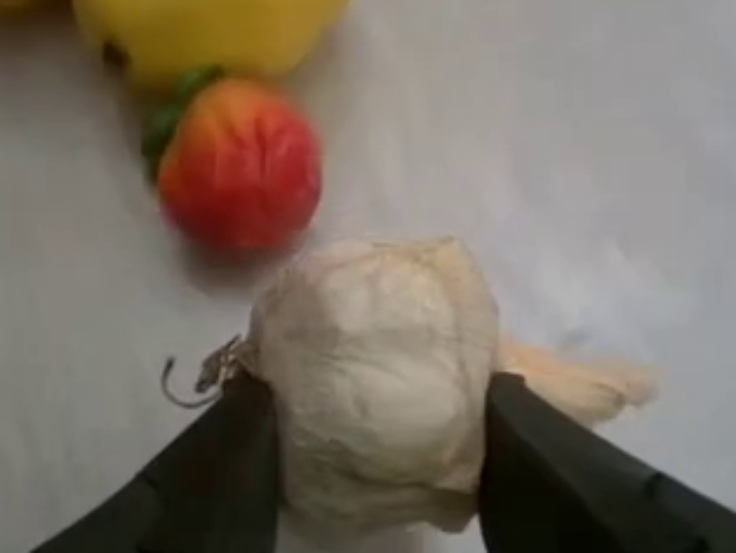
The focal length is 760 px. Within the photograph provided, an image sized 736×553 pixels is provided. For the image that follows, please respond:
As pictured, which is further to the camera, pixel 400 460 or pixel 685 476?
pixel 685 476

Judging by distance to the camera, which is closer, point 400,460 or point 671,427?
point 400,460

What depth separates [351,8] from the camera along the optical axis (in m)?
0.183

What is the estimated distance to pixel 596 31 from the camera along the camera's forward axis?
18.6cm

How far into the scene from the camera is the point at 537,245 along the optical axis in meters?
0.165

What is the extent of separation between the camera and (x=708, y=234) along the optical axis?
0.170 m

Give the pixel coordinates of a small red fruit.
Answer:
(243, 165)

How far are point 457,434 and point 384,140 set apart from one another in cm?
8.9

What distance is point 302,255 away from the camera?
160 mm

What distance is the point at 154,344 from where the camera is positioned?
0.151m

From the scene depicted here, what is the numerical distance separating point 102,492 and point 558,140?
0.397 feet

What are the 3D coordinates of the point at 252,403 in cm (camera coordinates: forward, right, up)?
(9.4, -1.4, -1.6)

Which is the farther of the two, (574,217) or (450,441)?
(574,217)

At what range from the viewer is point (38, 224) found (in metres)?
0.157

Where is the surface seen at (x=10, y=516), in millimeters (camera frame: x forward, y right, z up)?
(137, -67, -45)

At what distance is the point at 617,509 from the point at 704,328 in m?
0.103

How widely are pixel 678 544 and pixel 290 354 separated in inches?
2.13

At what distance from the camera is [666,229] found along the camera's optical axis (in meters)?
0.169

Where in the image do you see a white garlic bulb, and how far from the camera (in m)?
(372, 382), 0.099 m
